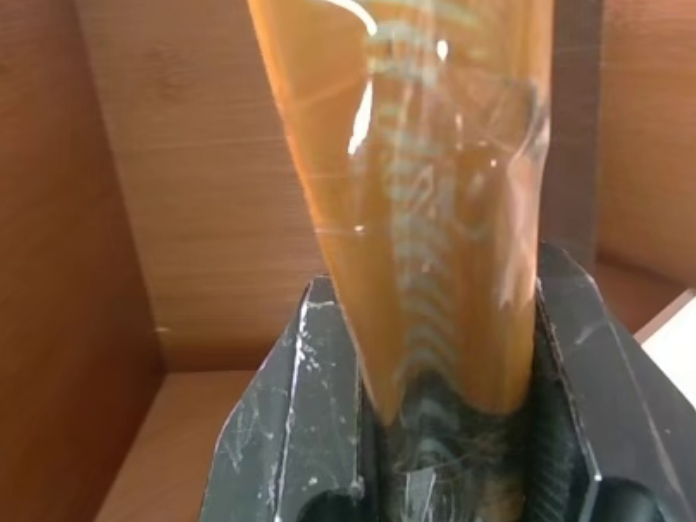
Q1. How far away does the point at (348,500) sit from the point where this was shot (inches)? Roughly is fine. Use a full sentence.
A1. Seen from the camera, the point at (348,500) lies at a depth of 2in.

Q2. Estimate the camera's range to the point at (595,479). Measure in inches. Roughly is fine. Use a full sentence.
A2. The camera's distance to the point at (595,479) comes out to 2in.

